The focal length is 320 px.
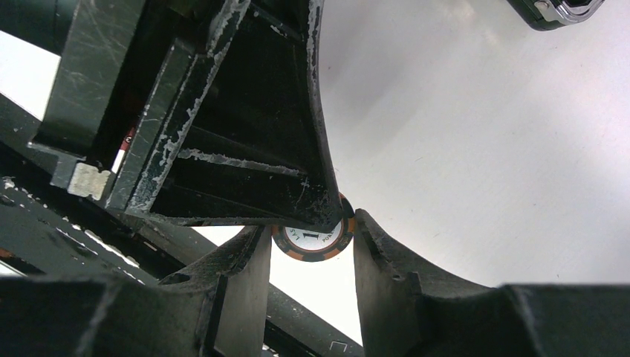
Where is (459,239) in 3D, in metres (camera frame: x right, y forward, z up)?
(0.104, 0.233, -0.045)

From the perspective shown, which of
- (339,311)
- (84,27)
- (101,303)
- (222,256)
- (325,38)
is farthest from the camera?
(339,311)

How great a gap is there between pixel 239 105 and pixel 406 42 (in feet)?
0.481

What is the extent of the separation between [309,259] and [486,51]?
0.173 meters

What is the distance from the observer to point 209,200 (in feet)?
0.338

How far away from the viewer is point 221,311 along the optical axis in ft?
0.186

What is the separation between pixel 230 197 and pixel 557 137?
232 mm

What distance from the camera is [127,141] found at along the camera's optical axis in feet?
0.267

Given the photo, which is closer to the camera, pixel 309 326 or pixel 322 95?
pixel 322 95

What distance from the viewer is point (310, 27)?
80mm

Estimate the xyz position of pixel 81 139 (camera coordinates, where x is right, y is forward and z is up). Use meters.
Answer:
(-0.054, 0.072, 0.009)

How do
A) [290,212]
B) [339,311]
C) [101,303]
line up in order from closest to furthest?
[101,303]
[290,212]
[339,311]

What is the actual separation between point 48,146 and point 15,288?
0.162ft

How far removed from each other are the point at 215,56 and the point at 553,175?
25.2 centimetres

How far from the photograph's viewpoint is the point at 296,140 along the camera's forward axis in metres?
0.106

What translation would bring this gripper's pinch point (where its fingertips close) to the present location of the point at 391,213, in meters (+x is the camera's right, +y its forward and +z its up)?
(0.053, 0.074, -0.008)

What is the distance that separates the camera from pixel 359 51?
7.77 inches

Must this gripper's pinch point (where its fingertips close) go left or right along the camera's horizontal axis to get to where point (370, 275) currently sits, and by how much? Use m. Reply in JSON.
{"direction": "right", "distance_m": 0.017}

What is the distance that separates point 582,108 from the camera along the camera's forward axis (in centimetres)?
22.1

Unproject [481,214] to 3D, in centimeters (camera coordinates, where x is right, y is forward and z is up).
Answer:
(11.9, 23.1, -2.6)

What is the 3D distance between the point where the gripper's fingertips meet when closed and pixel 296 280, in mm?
96

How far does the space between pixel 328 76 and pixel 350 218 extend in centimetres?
9.6

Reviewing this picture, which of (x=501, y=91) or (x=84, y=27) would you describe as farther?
(x=501, y=91)

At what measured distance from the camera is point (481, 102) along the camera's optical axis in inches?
8.36

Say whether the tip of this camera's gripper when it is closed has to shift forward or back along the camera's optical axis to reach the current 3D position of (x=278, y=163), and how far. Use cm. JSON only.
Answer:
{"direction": "back", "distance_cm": 4.1}

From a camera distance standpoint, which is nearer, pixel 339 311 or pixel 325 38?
pixel 325 38

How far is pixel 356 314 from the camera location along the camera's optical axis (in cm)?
23.8
